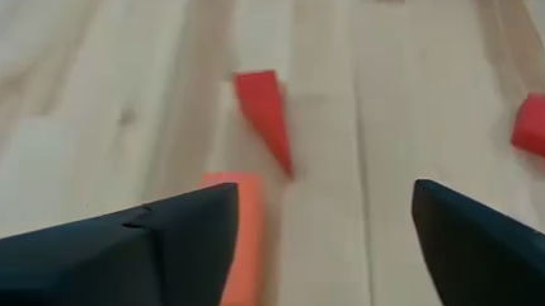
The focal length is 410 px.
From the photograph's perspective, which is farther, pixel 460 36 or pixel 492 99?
pixel 460 36

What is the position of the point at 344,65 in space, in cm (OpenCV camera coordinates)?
(5.0, -6.1, 28.1)

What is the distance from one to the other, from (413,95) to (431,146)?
0.128 ft

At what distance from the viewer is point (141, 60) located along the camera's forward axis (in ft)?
0.974

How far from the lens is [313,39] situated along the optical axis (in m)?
0.295

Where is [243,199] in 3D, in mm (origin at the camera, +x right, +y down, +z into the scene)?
(-14, 22, 200)

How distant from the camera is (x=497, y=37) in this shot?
0.285 metres

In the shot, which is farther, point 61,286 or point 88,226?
point 88,226

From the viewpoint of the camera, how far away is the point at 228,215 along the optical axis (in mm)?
95

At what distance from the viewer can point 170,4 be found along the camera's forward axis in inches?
12.89

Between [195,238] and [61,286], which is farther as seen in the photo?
[195,238]

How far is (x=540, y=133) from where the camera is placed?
22.8 cm

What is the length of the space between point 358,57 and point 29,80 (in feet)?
0.765

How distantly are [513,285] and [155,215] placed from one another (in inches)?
2.49

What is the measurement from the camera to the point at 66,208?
240mm

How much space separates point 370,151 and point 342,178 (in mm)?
25

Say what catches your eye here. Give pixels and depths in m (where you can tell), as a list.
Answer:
- orange block (247, 239)
- wedge (264, 117): 0.239 m

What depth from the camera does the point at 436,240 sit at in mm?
91
